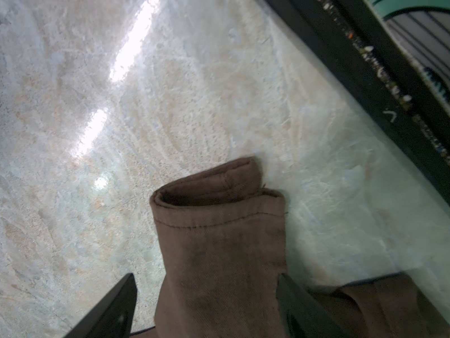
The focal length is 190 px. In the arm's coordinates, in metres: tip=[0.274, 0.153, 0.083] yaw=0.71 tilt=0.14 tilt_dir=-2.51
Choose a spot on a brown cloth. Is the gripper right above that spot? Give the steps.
Brown cloth: pixel (220, 217)
Spot straight below the gripper: (212, 228)
Error right in the picture ≈ 0.006 m
Error up in the picture ≈ 0.007 m
Picture right, in the arm's axes = (cos(yaw), sin(yaw)) = (cos(0.71), sin(0.71)) = (0.758, 0.652)
Picture up, in the arm's axes = (-sin(yaw), cos(yaw)) = (-0.652, 0.758)
Move = error right · picture right + error up · picture up = 0.006 · (0.758, 0.652) + 0.007 · (-0.652, 0.758) = (0.000, 0.009) m
Goal = tip + move = (0.274, 0.153) + (0.000, 0.009) = (0.274, 0.162) m
Distance to move = √(0.000² + 0.009²) = 0.009 m
Lined up (within 0.02 m)? 0.009 < 0.02, so yes
